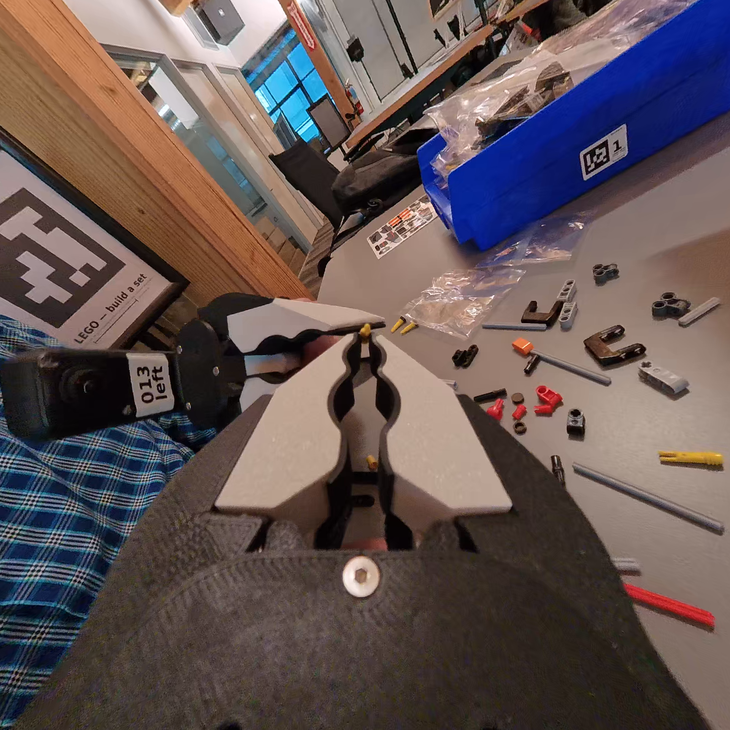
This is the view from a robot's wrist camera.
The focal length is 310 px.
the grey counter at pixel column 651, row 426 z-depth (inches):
6.5
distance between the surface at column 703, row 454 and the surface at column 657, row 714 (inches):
6.3
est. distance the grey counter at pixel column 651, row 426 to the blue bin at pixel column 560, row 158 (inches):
10.9
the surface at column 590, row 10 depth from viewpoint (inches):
116.9
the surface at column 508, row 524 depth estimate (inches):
2.4
